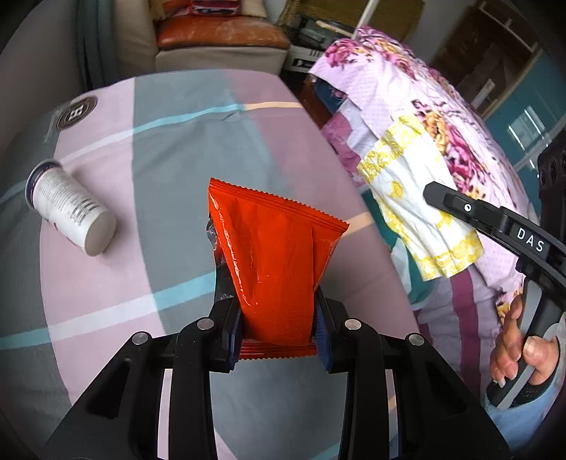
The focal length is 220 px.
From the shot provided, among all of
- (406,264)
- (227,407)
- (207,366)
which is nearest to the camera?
(207,366)

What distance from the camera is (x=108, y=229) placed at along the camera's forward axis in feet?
0.474

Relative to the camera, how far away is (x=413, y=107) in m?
0.392

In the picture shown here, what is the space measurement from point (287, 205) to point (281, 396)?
0.154 m

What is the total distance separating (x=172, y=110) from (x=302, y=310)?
0.284 metres

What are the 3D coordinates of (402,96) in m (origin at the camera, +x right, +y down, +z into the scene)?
(0.319, -0.341, 0.408)

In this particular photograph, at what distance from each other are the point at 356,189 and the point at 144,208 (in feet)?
0.792

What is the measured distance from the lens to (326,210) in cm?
23.0

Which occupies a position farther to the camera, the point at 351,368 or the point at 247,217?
the point at 247,217

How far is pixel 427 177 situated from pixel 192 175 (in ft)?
0.693

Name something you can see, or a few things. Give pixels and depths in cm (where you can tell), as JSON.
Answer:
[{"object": "orange snack wrapper", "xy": [276, 248], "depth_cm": 10.2}, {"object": "checked tablecloth", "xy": [169, 148], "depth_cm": 20.8}, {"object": "white can", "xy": [67, 208]}]

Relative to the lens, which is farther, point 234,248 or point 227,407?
point 227,407

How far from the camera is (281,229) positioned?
106 millimetres

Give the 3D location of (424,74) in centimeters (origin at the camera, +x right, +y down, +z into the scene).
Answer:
(60.9, -64.3, 56.1)

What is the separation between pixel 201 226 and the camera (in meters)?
0.186

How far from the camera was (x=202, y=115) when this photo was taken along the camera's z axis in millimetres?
241

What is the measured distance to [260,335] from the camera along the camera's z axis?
0.088m

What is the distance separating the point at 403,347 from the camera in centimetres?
6.5
